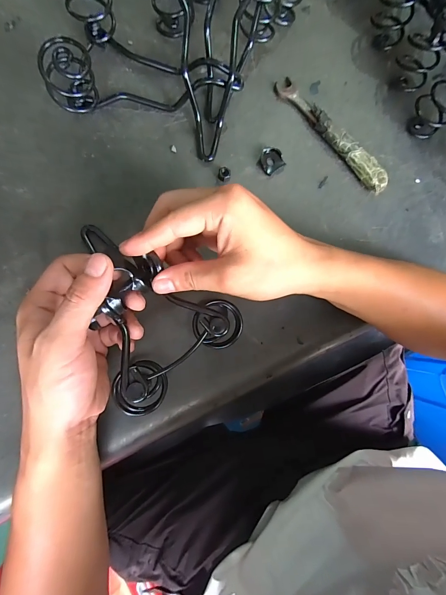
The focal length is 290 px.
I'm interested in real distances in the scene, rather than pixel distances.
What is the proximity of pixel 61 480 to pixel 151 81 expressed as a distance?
15.38 inches

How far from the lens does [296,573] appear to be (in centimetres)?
36.0

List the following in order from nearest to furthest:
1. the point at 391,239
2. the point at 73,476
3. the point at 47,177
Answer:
1. the point at 73,476
2. the point at 47,177
3. the point at 391,239

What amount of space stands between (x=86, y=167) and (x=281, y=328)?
0.865 ft

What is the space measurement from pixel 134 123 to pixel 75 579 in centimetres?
43.2

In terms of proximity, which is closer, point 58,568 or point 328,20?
point 58,568

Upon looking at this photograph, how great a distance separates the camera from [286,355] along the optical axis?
1.001 feet

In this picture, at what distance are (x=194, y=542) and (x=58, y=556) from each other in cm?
21.6

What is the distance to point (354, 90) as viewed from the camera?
0.35 metres

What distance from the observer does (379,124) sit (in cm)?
34.8

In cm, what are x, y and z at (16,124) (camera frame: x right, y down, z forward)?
(-21.1, -17.7, 30.0)

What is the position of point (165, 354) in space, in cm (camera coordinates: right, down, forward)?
(-5.8, 5.7, 29.3)

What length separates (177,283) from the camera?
0.22 meters

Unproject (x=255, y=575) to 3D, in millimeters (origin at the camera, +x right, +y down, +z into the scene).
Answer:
(42, 356, 371)

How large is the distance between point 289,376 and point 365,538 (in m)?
0.19

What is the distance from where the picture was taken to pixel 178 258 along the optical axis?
247 millimetres

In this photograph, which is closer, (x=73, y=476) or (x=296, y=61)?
(x=73, y=476)

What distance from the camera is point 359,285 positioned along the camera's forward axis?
0.763ft

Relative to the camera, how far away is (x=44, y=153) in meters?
0.30

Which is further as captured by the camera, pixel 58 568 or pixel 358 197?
pixel 358 197

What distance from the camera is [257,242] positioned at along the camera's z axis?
0.653ft

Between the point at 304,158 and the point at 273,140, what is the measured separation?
4.0 cm

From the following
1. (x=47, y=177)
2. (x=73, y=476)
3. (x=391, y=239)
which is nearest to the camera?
(x=73, y=476)
